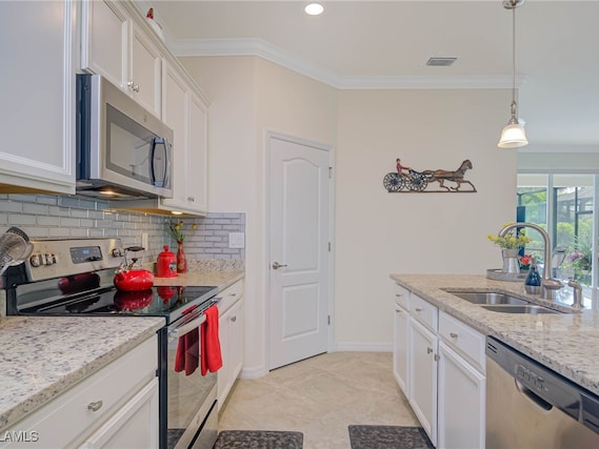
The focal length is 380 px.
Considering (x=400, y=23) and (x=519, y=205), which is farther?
(x=519, y=205)

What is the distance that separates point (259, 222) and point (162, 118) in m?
1.24

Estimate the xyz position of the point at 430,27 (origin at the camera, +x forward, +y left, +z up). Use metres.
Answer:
(2.90, -1.00, 1.50)

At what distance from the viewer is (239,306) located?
292cm

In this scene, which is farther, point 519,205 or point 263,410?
point 519,205

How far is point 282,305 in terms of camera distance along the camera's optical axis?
3368mm

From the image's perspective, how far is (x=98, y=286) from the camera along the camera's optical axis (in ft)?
6.47

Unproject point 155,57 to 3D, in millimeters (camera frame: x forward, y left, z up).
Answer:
(2121, 799, 928)

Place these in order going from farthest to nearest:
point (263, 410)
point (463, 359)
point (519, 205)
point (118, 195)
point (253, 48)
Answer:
1. point (519, 205)
2. point (253, 48)
3. point (263, 410)
4. point (118, 195)
5. point (463, 359)

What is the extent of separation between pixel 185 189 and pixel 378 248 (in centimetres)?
209

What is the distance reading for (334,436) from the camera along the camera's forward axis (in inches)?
88.2

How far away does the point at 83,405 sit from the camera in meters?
0.93

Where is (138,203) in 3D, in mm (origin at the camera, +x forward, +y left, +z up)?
(2212, 930, 122)

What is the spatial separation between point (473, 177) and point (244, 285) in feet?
8.31

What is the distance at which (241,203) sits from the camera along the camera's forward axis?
3.17 meters

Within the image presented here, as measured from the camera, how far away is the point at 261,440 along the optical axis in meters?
2.20

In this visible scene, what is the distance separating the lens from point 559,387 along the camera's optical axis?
0.98m

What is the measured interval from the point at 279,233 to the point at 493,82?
2.64 metres

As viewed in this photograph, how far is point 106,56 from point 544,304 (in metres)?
2.22

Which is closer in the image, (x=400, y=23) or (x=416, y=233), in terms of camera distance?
(x=400, y=23)

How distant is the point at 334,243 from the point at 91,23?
280 cm

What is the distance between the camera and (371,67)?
11.9 ft

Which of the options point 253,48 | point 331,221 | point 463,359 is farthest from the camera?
point 331,221
